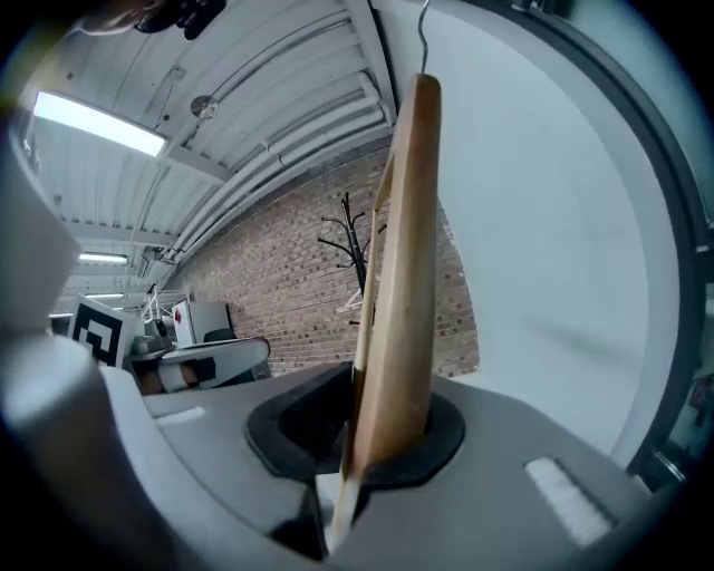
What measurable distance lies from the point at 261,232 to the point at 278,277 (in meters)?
0.55

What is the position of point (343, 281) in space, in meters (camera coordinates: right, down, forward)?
(-0.142, -0.009, 1.345)

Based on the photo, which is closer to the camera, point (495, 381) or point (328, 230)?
point (495, 381)

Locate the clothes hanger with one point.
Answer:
(397, 280)

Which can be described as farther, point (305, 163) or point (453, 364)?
point (305, 163)

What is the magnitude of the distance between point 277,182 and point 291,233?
0.60 m

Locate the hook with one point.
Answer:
(421, 34)

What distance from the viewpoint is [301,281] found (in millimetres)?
1461

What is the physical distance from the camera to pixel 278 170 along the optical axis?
130.9 cm

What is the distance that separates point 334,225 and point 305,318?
853mm

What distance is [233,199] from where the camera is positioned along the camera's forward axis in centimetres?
142.5

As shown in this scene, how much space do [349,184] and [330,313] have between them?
111.3 centimetres

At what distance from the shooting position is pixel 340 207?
134.4 centimetres

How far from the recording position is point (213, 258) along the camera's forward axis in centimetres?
192.0

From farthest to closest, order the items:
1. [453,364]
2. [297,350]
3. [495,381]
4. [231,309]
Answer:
[231,309]
[297,350]
[453,364]
[495,381]

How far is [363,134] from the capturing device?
112.8 cm

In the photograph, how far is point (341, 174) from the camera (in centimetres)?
133.9

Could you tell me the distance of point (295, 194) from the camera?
1485mm

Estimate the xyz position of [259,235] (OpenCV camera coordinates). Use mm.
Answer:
(-1093, -506, 1625)

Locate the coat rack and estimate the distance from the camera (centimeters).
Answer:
(354, 240), 88.6 centimeters
